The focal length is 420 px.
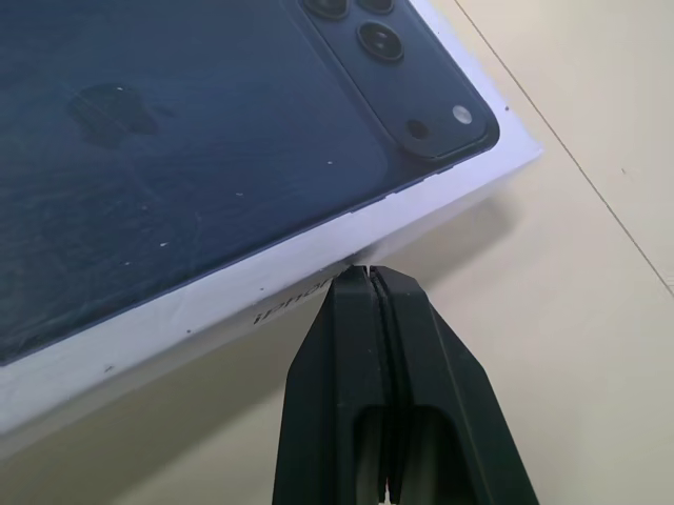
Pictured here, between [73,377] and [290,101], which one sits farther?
[290,101]

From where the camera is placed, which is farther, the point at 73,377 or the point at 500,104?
the point at 500,104

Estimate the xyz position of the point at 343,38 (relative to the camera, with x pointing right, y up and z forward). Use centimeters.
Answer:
(0.3, 6.0, 11.6)

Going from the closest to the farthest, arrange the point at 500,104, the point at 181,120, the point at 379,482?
the point at 379,482
the point at 181,120
the point at 500,104

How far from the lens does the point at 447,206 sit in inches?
4.28

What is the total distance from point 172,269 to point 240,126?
0.037 meters

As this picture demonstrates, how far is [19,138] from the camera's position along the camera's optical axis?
77 mm

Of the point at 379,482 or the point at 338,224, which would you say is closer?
the point at 379,482

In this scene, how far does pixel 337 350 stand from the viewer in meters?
0.065

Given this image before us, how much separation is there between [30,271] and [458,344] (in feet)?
0.240

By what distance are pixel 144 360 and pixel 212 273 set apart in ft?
0.062

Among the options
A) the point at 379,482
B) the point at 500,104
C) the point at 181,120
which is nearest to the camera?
the point at 379,482

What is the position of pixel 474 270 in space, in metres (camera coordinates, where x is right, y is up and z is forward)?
(0.055, -0.007, 0.161)

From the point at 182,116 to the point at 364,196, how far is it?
44 millimetres

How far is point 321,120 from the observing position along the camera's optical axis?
101mm

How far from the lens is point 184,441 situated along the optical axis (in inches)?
3.80

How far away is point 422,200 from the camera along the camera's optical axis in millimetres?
102

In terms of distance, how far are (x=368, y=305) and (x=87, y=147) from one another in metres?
0.062

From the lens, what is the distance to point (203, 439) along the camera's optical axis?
0.322ft

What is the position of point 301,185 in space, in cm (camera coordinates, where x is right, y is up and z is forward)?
(-0.7, 1.5, 9.1)

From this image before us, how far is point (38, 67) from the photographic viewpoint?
83 millimetres

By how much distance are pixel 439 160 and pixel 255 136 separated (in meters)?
0.049

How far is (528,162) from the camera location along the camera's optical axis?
0.125 meters
